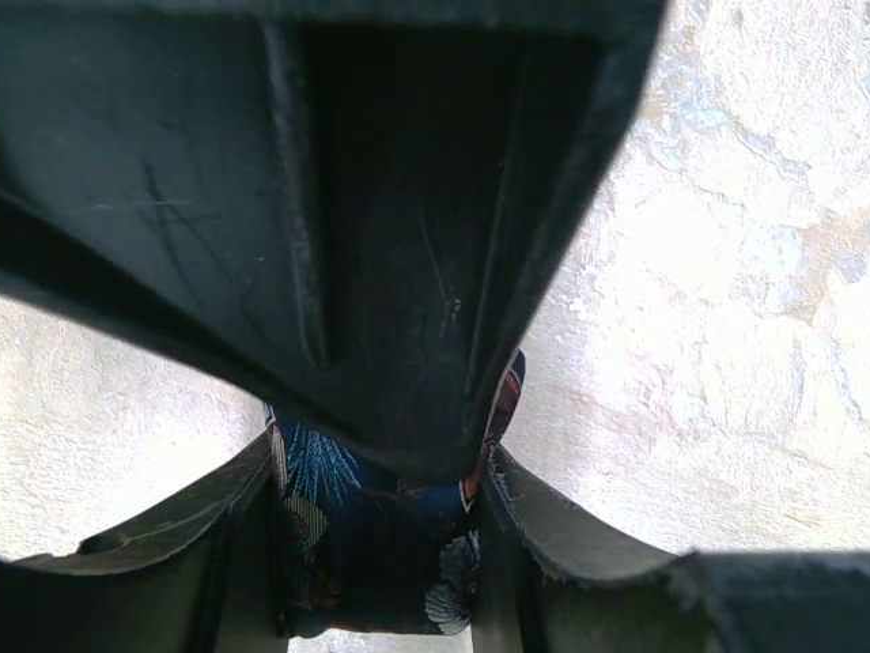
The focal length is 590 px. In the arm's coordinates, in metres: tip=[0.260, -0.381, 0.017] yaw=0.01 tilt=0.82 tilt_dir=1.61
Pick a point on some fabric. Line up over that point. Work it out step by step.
Fabric: pixel (375, 540)
Spot straight below the gripper: (384, 425)
Error right in the picture ≈ 0.002 m
Error up in the picture ≈ -0.014 m
Picture right, in the arm's axes = (cos(yaw), sin(yaw)) = (cos(0.01), sin(0.01)) = (1.000, 0.010)
Picture up, in the arm's axes = (-sin(yaw), cos(yaw)) = (-0.010, 1.000)
Move = error right × picture right + error up × picture up = 0.002 × (1.000, 0.010) + (-0.014) × (-0.010, 1.000) = (0.002, -0.014) m
New position = tip + move = (0.260, -0.381) + (0.002, -0.014) = (0.262, -0.395) m
Distance to move = √(0.002² + (-0.014)²) = 0.014 m
Lined up before the move (within 0.02 m)? 0.014 < 0.02, so yes
